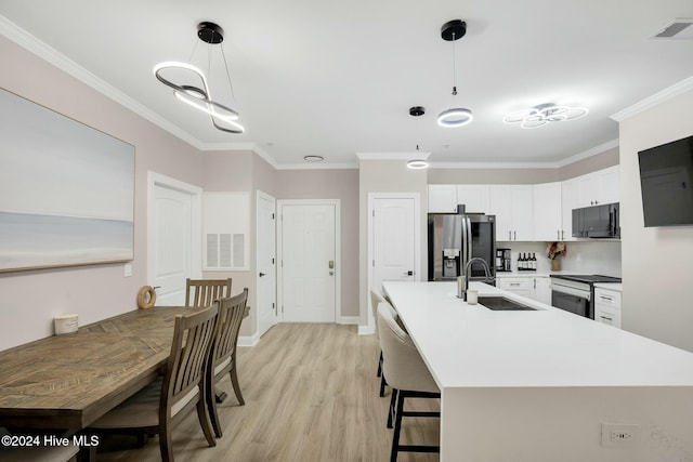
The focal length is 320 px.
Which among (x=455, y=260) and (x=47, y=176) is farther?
(x=455, y=260)

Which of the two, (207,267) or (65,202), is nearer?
(65,202)

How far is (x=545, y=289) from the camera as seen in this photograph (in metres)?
4.66

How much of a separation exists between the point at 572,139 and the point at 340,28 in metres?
3.57

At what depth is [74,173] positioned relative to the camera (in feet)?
7.48

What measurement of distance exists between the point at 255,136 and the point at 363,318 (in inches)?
114

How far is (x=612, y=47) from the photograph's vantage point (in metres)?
2.07

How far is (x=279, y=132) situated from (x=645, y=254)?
380 cm

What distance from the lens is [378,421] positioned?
8.01 feet

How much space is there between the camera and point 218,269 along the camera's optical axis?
4164mm

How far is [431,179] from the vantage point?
5.28 m

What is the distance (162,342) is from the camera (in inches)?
78.4

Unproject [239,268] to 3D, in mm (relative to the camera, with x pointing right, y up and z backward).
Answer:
(-1385, -492, -4164)

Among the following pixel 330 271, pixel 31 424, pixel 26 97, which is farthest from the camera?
pixel 330 271

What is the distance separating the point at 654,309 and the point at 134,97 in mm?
4894

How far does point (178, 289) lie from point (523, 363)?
3.61m

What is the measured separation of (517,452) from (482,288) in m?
2.27

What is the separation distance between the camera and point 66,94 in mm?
2277

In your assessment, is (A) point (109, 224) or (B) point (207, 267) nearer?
(A) point (109, 224)

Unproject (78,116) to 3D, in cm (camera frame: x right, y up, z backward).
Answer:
(-198, 85, -237)

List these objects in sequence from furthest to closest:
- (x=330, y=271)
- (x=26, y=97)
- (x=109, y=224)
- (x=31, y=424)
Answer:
(x=330, y=271), (x=109, y=224), (x=26, y=97), (x=31, y=424)

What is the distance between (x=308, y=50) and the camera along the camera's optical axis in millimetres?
2115

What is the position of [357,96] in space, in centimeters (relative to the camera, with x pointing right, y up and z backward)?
(10, 118, -282)
